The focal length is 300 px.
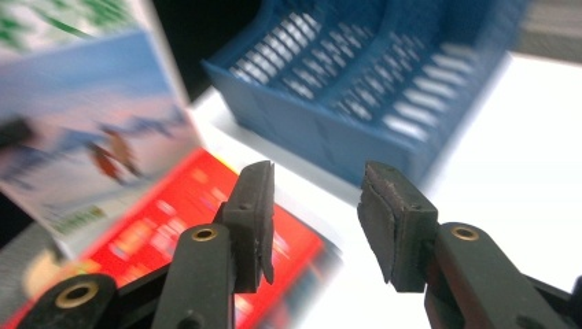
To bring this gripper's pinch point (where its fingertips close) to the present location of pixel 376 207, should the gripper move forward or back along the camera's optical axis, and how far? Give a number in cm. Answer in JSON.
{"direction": "back", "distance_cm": 2.2}

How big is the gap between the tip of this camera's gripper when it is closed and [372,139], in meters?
0.130

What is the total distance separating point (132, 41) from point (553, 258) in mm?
360

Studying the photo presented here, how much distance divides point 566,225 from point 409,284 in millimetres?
238

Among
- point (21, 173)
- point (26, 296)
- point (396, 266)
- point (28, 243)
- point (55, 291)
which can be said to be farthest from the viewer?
point (28, 243)

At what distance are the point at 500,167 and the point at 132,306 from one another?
304 mm

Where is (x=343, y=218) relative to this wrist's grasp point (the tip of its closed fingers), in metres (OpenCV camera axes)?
(0.041, 0.044, 0.167)

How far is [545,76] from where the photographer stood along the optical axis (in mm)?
308

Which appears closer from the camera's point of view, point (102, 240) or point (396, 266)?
point (396, 266)

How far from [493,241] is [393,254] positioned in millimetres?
23

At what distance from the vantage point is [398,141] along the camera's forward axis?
0.684 ft

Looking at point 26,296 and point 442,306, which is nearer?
point 442,306

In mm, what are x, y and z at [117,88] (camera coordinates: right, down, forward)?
(-144, -64, 247)

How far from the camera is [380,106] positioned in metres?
0.342

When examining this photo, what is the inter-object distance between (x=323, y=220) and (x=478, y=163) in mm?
153

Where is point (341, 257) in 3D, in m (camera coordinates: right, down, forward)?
(0.044, 0.081, 0.261)

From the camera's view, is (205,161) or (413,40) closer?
(205,161)

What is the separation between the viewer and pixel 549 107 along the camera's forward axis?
28.7 cm

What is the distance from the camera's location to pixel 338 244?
267 millimetres

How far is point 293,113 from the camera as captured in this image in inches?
10.86

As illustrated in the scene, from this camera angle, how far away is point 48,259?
1.122 feet

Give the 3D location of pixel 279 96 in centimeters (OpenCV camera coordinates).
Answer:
(-1.0, -6.1, 26.9)

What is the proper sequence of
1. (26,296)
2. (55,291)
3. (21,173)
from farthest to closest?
(26,296), (21,173), (55,291)

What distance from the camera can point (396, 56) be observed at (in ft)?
1.238

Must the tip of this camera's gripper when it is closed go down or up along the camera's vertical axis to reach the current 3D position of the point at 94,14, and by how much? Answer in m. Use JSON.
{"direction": "up", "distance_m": 0.114}

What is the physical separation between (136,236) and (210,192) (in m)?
0.077

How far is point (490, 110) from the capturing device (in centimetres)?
30.2
